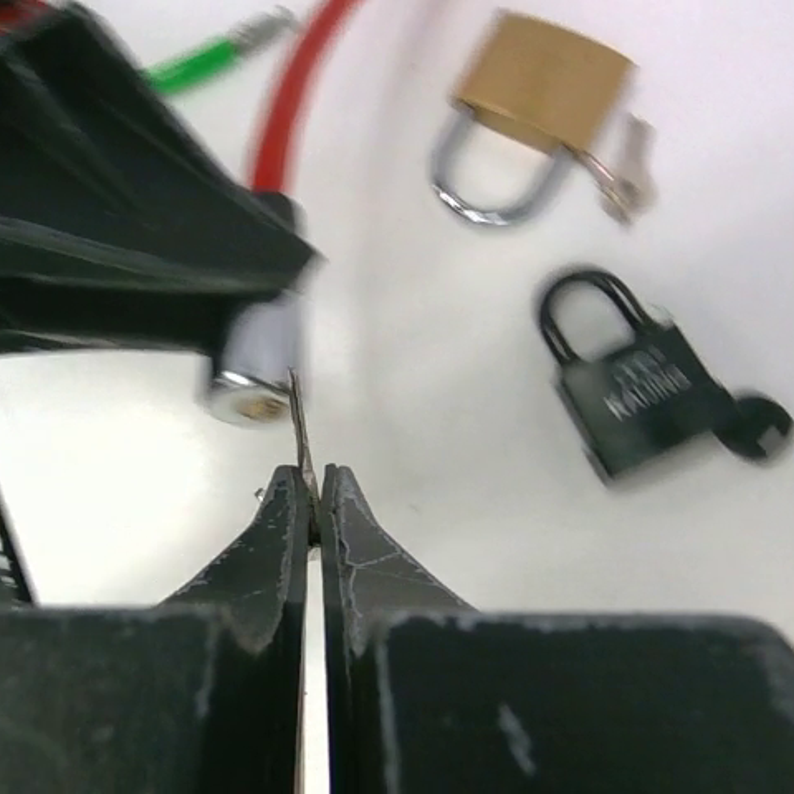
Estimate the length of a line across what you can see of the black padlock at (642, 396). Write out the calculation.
True size ≈ 6.0 cm
Edge pixels: (593, 459), (686, 341)
Size in pixels = √((686 − 593)² + (459 − 341)²) = 150 px
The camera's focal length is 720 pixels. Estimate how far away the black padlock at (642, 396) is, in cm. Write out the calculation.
Distance = focal length × true size ÷ size in pixels = 720 × 6.0 ÷ 150 = 28.8 cm
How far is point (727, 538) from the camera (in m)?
0.287
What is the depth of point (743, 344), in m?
0.301
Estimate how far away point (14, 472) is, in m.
0.337
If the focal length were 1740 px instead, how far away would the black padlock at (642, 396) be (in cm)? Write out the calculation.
Distance = focal length × true size ÷ size in pixels = 1740 × 6.0 ÷ 150 = 69.6 cm
